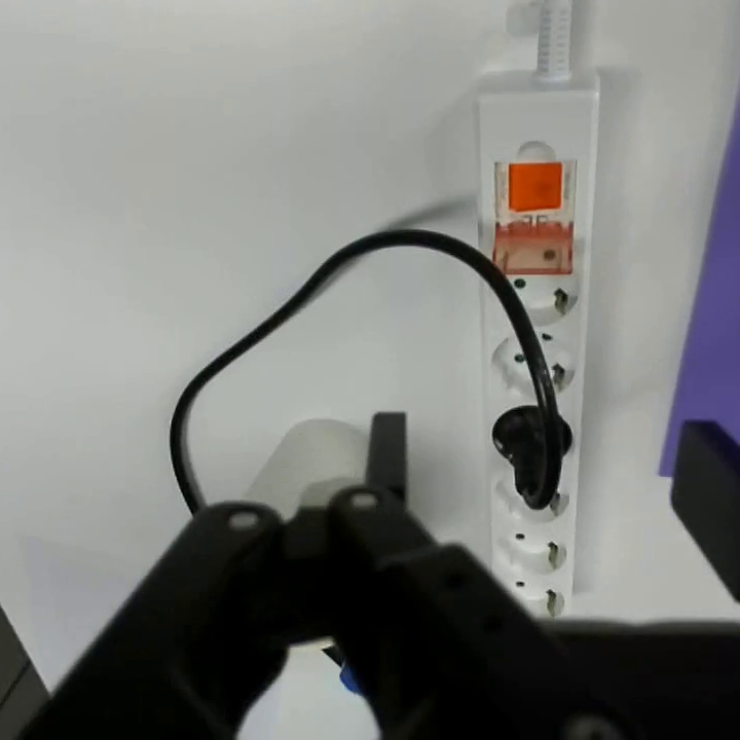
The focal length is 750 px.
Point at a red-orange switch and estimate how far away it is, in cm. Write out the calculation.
Location: (537, 187)
Edge pixels: (508, 187), (562, 187)
Span in pixels = 562 - 508 = 54 px
Real span ≈ 2.2 cm
Depth = focal length × real span / span in pixels = 750 × 2.2 / 54 = 30.6 cm
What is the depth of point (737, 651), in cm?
9.2
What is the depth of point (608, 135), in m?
0.331
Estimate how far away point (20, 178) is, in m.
0.395
